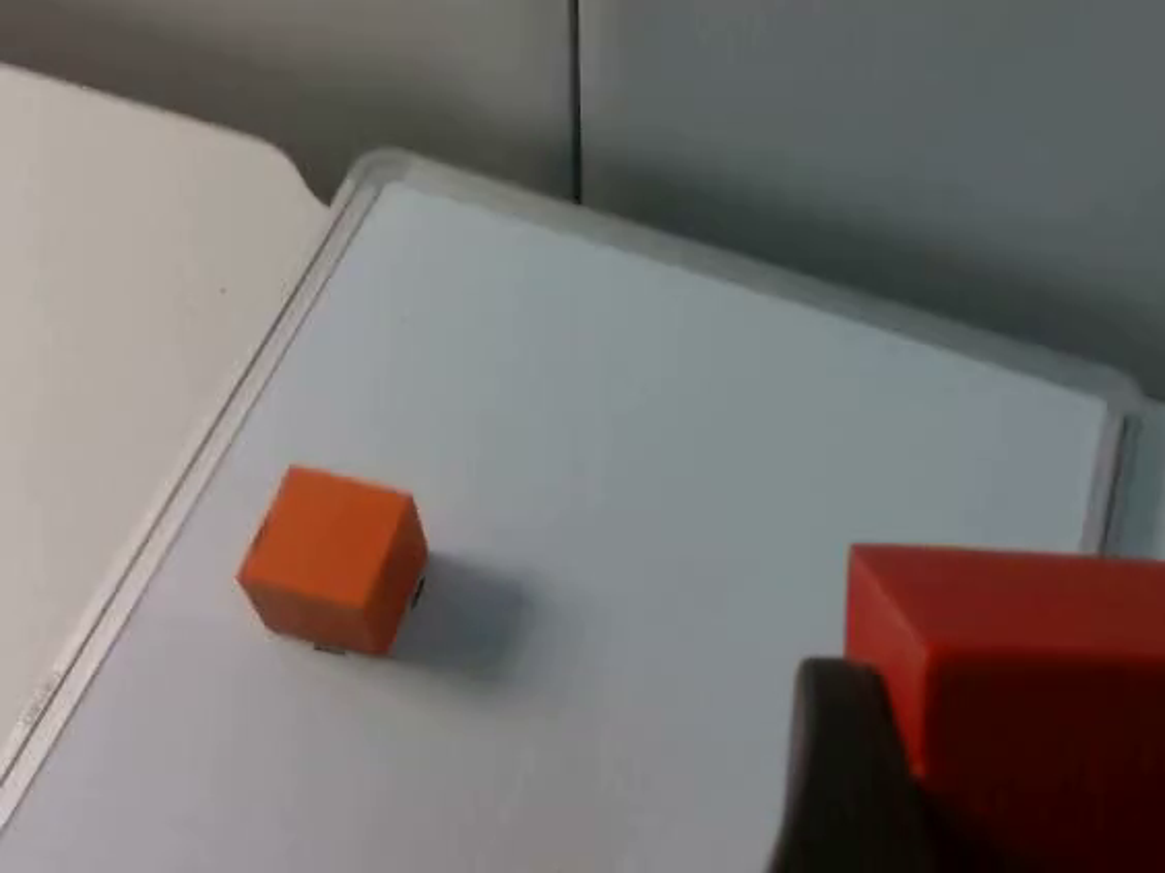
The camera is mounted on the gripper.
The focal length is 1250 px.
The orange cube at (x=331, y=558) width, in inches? 2.8
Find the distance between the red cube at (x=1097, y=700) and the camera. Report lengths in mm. 96
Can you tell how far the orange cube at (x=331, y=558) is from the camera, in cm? 47.2
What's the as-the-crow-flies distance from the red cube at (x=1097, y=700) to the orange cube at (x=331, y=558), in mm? 408
